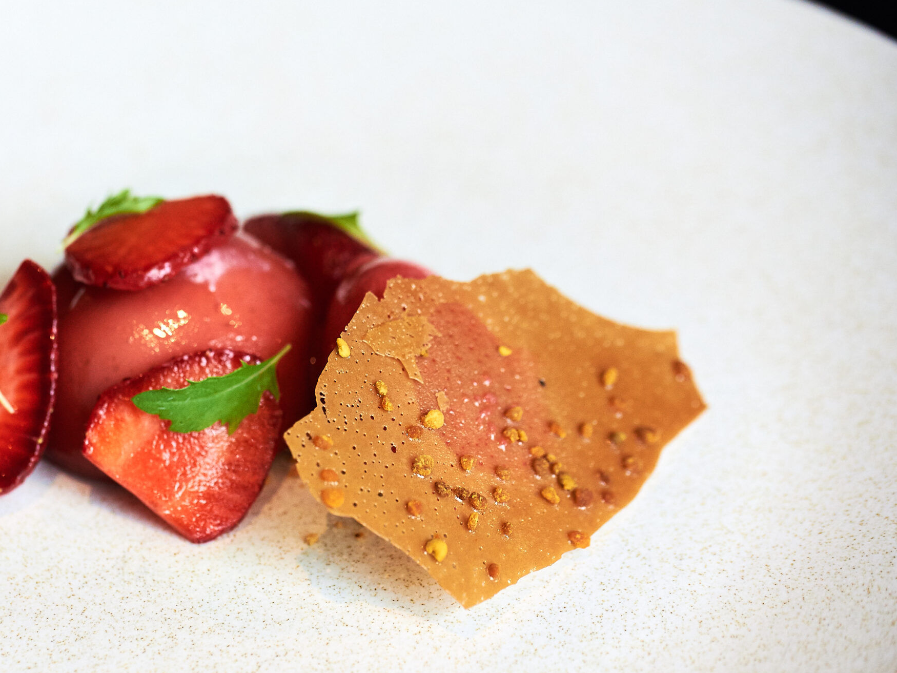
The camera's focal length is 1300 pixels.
The true width of the caramel tuile shard located at x=486, y=424 is 0.044 metres.
A straight line from the small microgreen sprig located at x=214, y=397 to the caramel tuile shard located at x=486, y=424 would be 0.040 metres long.
Along the camera's viewing axis, the caramel tuile shard located at x=486, y=424 is 0.190 metres out.
